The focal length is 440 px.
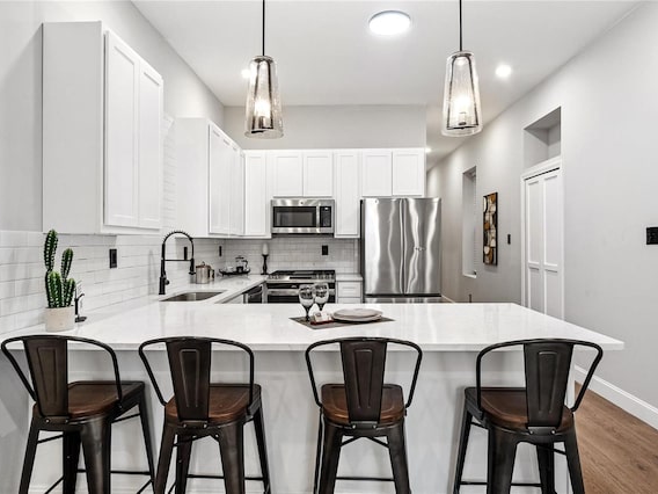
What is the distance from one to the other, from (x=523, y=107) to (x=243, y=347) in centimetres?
483

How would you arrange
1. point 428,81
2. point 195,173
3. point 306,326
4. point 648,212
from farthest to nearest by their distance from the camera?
1. point 428,81
2. point 195,173
3. point 648,212
4. point 306,326

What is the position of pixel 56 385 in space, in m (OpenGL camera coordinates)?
(-1.00, -0.51, -1.58)

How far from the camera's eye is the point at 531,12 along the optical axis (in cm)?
323

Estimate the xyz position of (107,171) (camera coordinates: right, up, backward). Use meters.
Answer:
(-1.08, 0.37, -2.11)

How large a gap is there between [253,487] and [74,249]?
5.14 feet

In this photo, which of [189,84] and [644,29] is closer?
[644,29]

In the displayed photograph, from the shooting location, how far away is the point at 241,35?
11.6ft

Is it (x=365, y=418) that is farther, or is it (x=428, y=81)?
(x=428, y=81)

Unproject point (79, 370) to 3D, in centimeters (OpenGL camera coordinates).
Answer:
(-116, -57, -201)

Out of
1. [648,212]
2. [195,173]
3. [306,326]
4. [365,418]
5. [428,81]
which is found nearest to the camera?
[365,418]

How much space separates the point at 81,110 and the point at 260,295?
8.75 feet

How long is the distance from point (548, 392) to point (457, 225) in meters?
7.01

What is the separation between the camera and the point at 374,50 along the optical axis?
383cm

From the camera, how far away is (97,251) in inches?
102

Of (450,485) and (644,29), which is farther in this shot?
(644,29)

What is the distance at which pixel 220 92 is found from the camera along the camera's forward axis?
485 centimetres

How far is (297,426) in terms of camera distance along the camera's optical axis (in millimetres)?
2024

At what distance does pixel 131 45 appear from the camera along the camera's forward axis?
303 centimetres

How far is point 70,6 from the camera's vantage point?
7.67 ft

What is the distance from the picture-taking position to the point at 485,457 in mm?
2022

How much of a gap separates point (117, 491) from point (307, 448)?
933 millimetres

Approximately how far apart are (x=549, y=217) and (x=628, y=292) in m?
1.45
